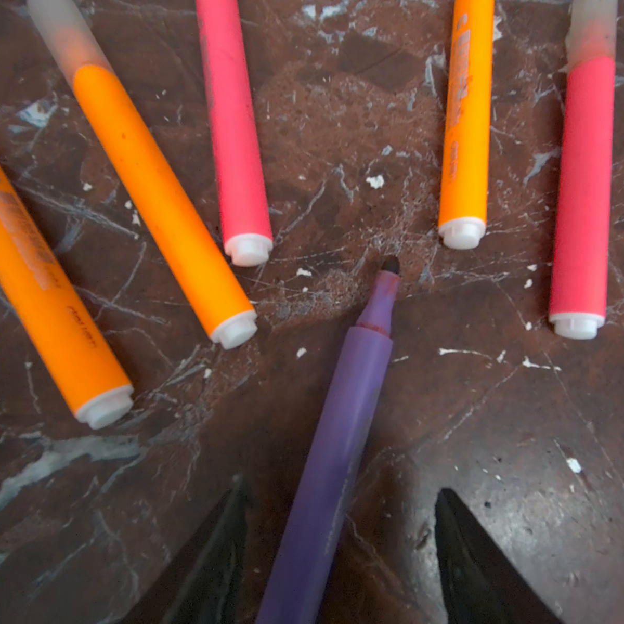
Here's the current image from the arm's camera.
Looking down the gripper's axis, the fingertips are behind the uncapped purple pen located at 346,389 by 22mm.
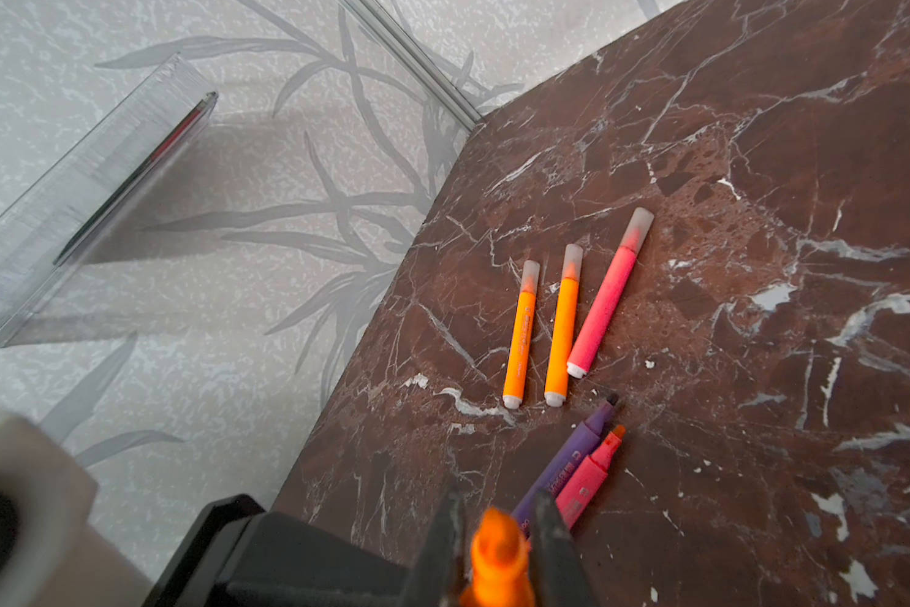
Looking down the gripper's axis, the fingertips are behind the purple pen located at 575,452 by 120mm.
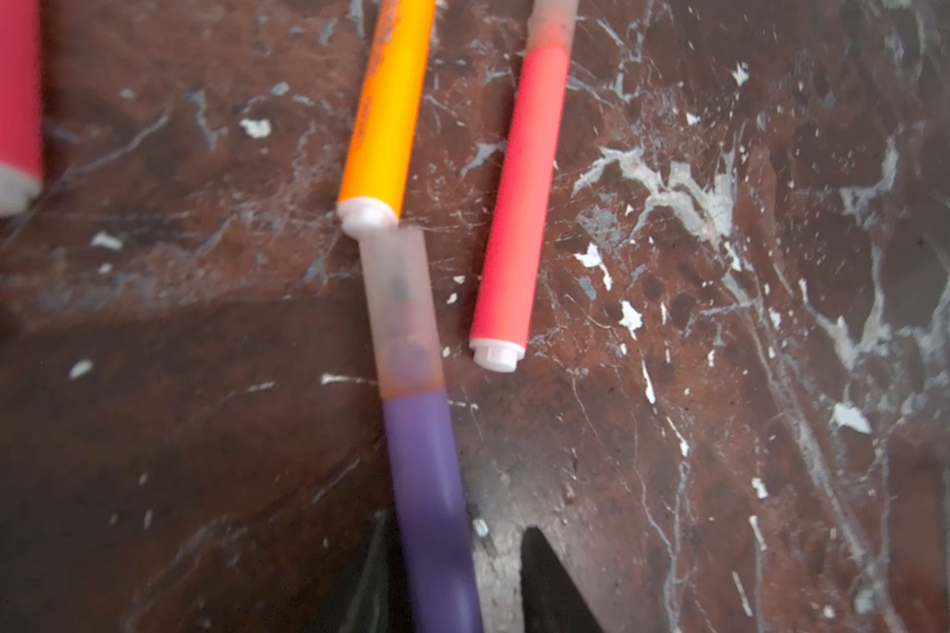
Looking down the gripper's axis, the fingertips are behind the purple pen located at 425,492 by 6mm.
